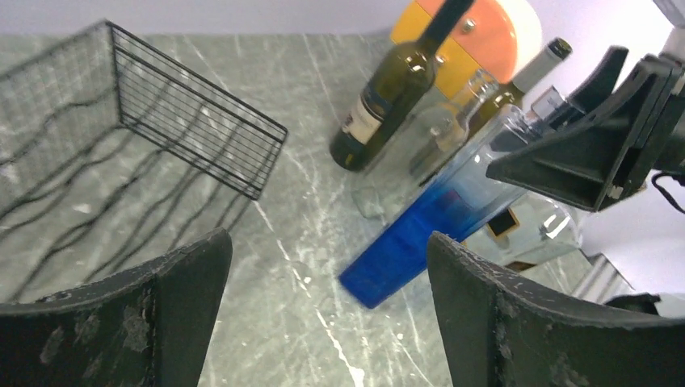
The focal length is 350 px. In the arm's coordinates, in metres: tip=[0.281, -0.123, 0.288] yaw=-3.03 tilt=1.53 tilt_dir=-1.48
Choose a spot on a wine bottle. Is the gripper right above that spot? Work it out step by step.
Wine bottle: pixel (557, 50)
Spot straight below the gripper: (226, 358)
Gap right in the image ≈ 0.285 m
Gap up in the image ≈ 0.320 m
Image right, in the arm's axes = (cos(yaw), sin(yaw)) = (cos(-3.03), sin(-3.03)) = (-0.994, -0.111)
Image up, in the arm's axes = (-sin(yaw), cos(yaw)) = (0.111, -0.994)
Move = gap right × image right + gap up × image up = 0.285 × (-0.994, -0.111) + 0.320 × (0.111, -0.994) = (-0.248, -0.350) m
Goal = tip + move = (0.281, -0.123) + (-0.248, -0.350) = (0.033, -0.473) m
Distance to move = √((-0.248)² + (-0.350)²) = 0.429 m
Lined up (within 0.02 m)? 0.429 ≥ 0.02, so no
